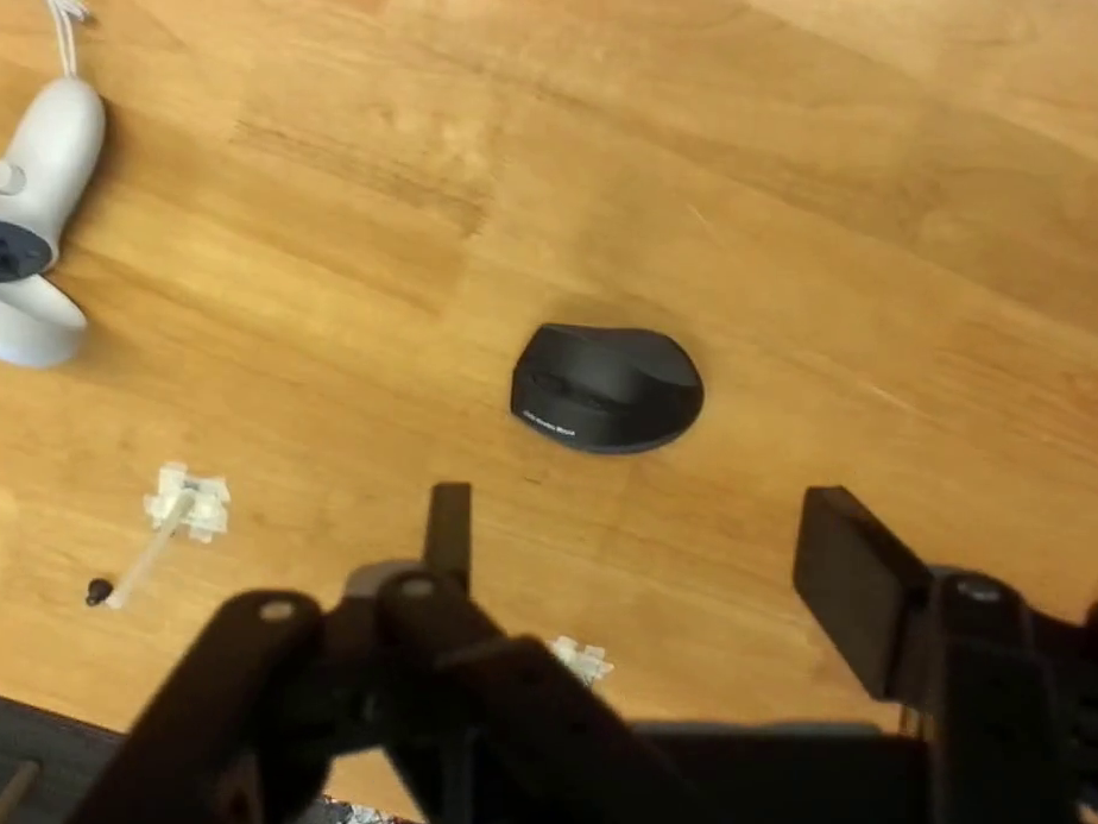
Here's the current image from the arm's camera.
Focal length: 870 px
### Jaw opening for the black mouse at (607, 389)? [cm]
6.6

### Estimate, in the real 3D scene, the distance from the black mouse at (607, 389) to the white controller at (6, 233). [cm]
30.4

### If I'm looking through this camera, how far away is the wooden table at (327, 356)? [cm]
48.0

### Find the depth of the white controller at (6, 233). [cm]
42.0

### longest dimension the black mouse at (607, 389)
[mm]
103

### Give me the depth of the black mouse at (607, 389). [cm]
44.6

